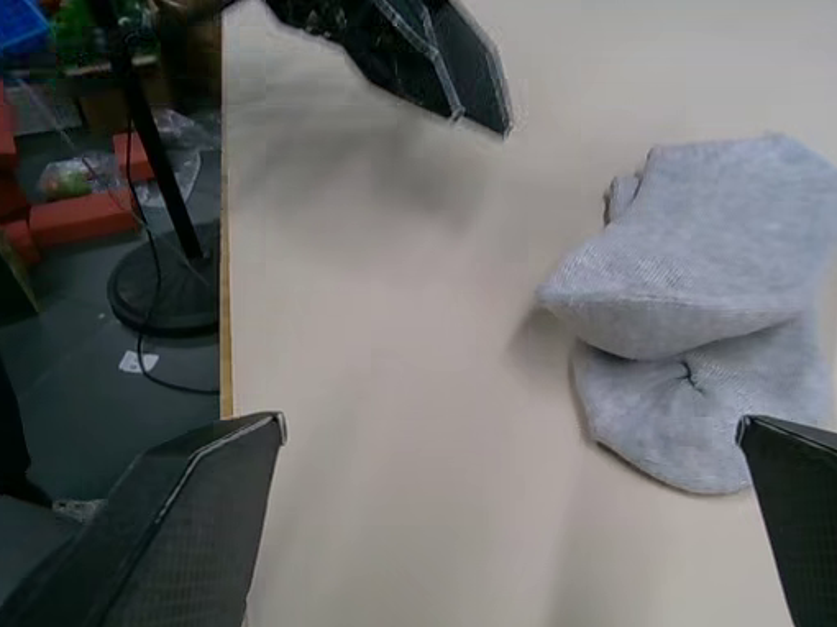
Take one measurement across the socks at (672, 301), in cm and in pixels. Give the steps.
Actual span ≈ 9.9 cm
Opposite edges: (550, 276), (833, 334)
Apparent span = √((833 − 550)² + (334 − 276)²) = 289 px
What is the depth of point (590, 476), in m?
0.180
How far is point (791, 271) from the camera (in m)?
0.210
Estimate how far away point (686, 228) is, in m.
0.225
